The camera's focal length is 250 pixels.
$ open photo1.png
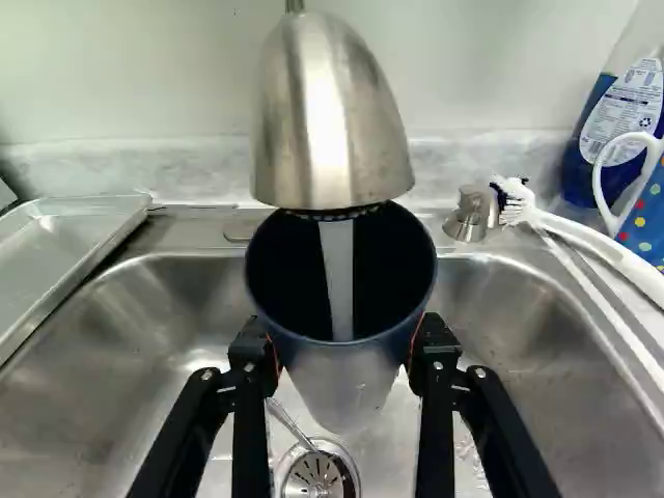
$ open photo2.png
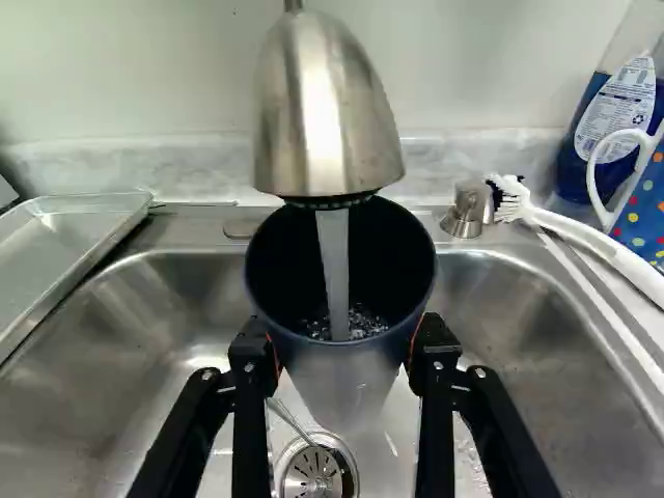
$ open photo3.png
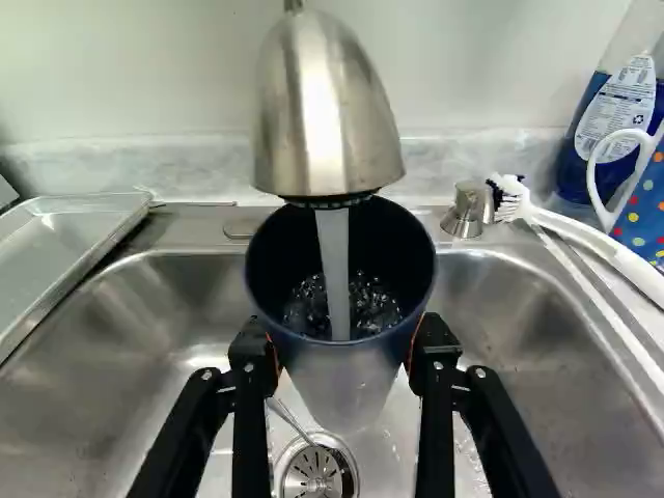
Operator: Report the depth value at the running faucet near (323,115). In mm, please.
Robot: 72 millimeters
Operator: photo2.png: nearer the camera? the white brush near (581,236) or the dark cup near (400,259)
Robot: the dark cup
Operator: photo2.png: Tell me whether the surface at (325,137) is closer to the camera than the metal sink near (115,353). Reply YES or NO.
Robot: YES
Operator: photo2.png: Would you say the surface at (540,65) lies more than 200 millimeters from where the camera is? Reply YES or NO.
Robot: YES
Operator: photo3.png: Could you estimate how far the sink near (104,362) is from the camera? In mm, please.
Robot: 279 millimeters
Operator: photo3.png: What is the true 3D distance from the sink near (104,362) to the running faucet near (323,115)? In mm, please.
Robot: 375 millimeters
